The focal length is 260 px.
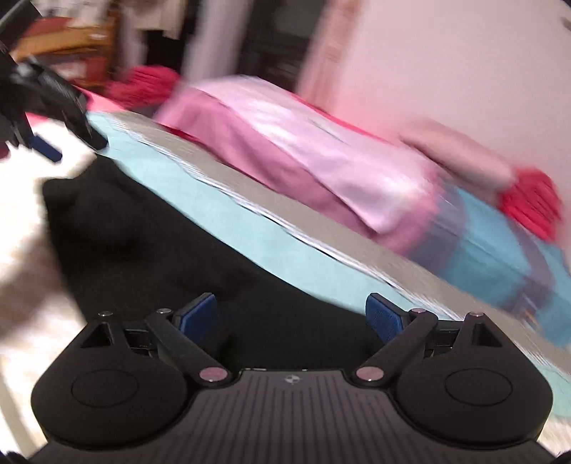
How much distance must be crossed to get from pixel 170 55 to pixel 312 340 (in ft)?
7.65

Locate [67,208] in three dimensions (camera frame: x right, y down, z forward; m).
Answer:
(-0.282, -0.028, 0.249)

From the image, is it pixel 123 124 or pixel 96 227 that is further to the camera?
pixel 123 124

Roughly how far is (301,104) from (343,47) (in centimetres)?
48.3

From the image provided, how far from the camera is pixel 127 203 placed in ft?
0.95

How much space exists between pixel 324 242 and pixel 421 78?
1210 mm

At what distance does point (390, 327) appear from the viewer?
98 millimetres

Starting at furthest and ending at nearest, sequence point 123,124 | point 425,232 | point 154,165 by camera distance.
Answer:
1. point 425,232
2. point 123,124
3. point 154,165

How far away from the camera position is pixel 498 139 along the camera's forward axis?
0.93 metres

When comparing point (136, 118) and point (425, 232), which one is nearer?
point (136, 118)

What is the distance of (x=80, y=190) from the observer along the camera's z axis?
0.923 feet

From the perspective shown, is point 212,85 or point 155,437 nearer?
point 155,437

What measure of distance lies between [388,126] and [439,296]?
116.7cm

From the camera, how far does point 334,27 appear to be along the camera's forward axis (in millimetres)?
1117

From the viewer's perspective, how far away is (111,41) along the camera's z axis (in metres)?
1.27

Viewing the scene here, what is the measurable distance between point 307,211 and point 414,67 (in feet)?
3.88

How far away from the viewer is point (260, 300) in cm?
24.5

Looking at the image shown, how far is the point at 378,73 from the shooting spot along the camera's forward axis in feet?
3.79

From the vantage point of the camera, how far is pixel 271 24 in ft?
4.96

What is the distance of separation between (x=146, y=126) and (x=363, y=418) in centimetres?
63.7

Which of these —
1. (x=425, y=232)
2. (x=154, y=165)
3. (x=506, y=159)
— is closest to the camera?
(x=154, y=165)

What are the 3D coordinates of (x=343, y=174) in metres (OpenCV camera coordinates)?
(0.161, -0.168, 0.772)

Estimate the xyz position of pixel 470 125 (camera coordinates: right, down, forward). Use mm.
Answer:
(874, -510, 993)
